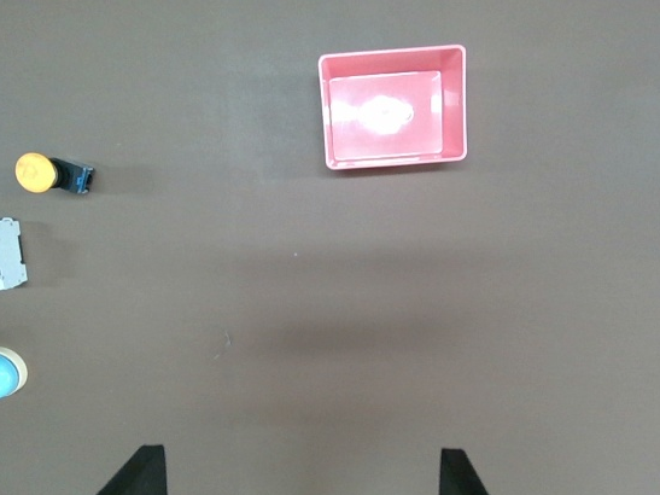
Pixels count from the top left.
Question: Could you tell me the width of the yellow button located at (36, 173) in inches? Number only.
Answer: 1.6

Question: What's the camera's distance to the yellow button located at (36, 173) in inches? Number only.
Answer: 18.2

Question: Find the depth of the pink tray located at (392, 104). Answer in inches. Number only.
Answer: 20.7

